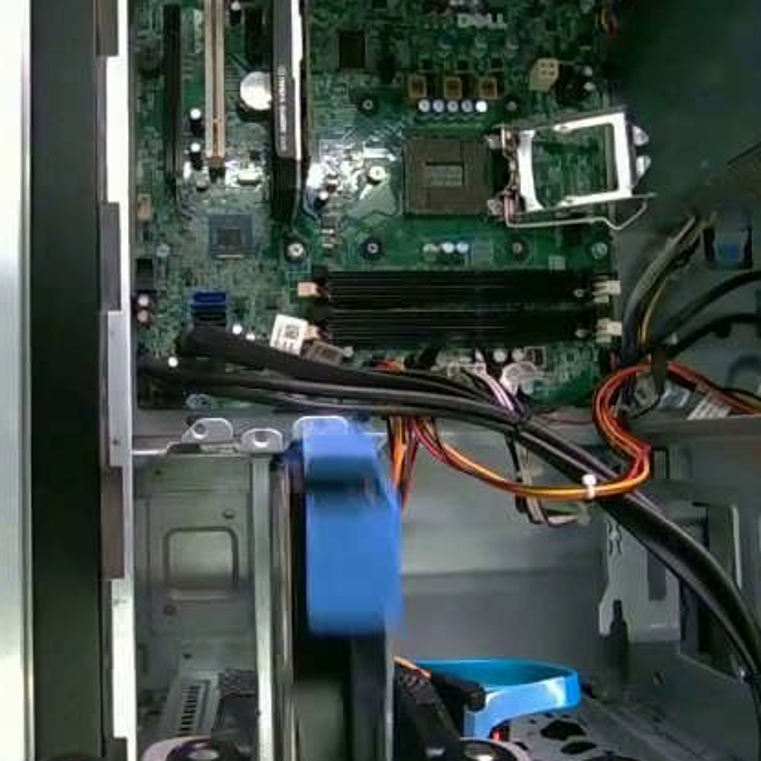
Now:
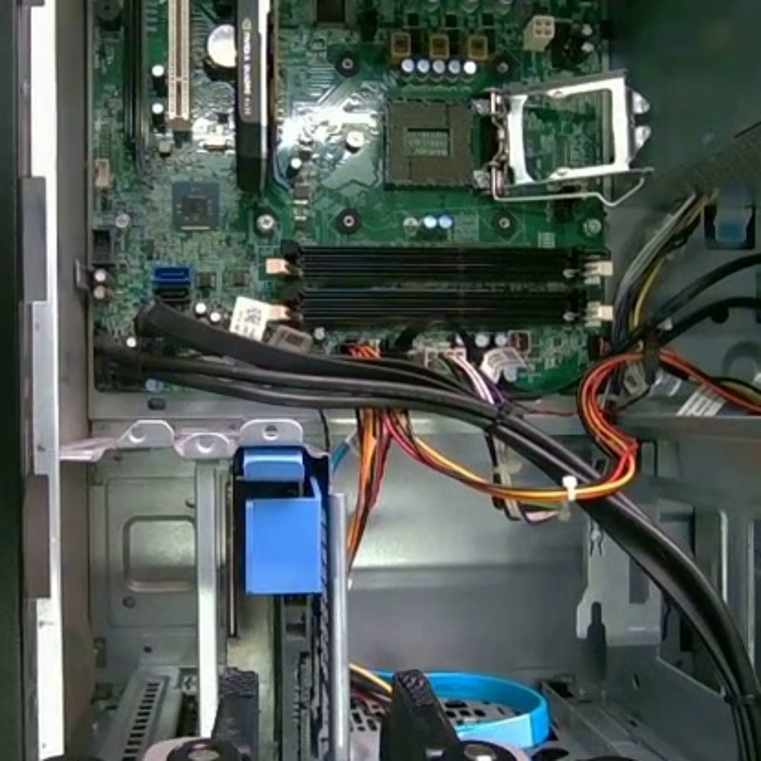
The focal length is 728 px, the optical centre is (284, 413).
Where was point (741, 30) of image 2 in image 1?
[729, 68]
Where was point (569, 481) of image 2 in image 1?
[588, 479]
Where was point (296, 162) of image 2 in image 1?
[323, 194]
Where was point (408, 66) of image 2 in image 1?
[424, 106]
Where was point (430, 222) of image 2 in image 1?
[448, 248]
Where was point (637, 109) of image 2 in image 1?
[637, 140]
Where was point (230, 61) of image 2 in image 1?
[261, 104]
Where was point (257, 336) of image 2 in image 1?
[295, 350]
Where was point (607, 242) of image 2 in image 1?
[614, 264]
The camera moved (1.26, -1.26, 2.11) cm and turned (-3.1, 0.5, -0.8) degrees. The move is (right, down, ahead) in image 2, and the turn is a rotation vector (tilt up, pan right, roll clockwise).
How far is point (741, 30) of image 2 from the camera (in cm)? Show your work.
Match in image 1: (729, 68)
Lens distortion: small
With the camera's turn undone = (729, 68) rotated by (3.1, -0.5, 0.8) degrees = (738, 27)
Disparity in x = 738 - 741 = -3 px, too small to triangulate
Depth by eye ≈ 26.2 cm
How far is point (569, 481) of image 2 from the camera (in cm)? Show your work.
Match in image 1: (588, 479)
Lens distortion: small
With the camera's turn undone = (588, 479) rotated by (3.1, -0.5, 0.8) degrees = (579, 443)
Disparity in y = 443 - 481 = -38 px
Pixels from centre = 443 - 413 = 30 px
Depth = (focal length · move down - pixels from centre · move ahead) / disparity = (728 · (-1.26) - 30 · 2.11) / (-38) = (-917.28 - 63.3) / (-38) = -980.58 / (-38) = 25.8 cm
